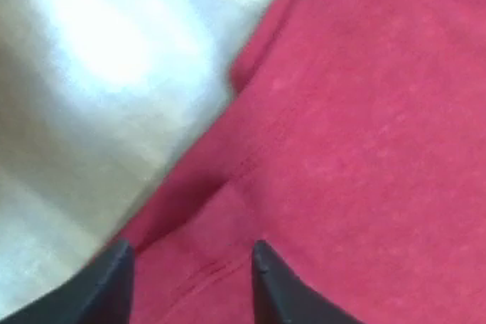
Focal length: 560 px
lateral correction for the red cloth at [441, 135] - Right.
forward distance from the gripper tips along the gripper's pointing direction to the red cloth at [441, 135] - 0.072m.
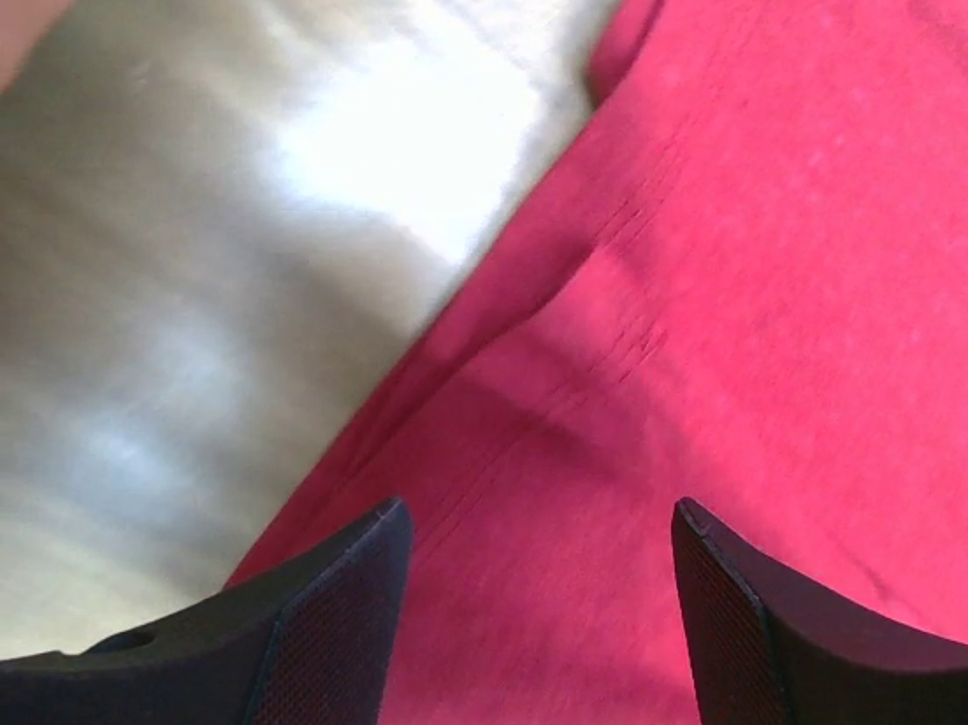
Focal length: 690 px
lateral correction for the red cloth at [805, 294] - Right.
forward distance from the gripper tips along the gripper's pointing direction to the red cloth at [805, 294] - 0.065m.
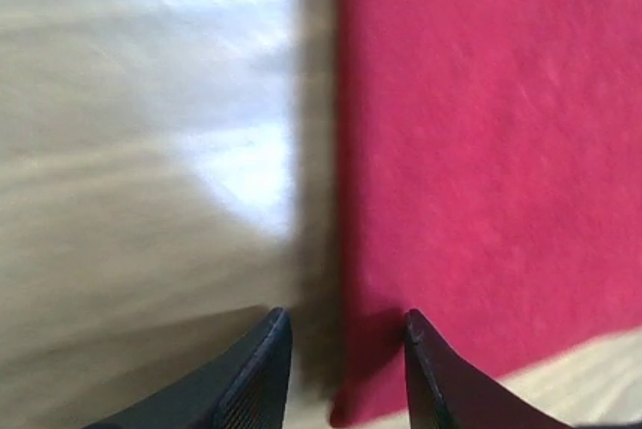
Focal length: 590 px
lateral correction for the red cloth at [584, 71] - Right.
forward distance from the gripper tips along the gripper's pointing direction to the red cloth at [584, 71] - 0.078m.
